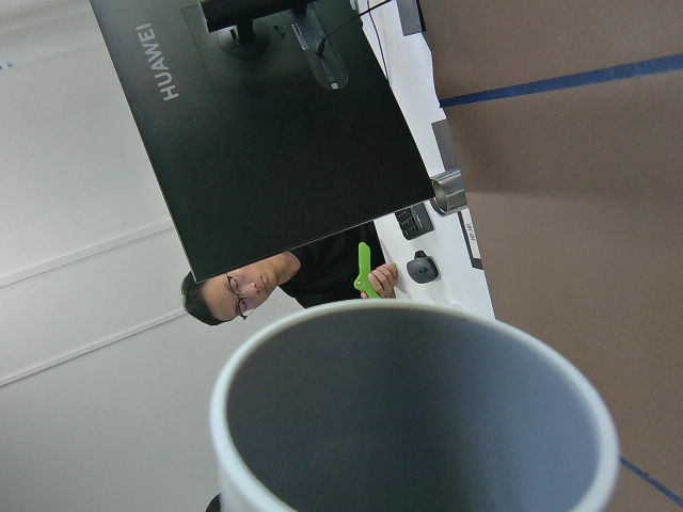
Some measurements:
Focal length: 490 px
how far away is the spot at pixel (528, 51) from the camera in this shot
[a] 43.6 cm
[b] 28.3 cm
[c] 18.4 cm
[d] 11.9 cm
a
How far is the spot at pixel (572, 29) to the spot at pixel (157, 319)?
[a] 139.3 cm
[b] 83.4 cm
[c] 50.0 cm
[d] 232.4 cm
d
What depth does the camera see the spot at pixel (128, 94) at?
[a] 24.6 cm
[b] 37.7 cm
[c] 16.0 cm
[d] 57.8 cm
d
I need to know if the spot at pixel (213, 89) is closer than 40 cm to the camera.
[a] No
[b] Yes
a
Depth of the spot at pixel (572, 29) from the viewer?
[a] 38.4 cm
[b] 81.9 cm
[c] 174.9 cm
a
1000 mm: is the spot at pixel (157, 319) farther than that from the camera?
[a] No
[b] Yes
b
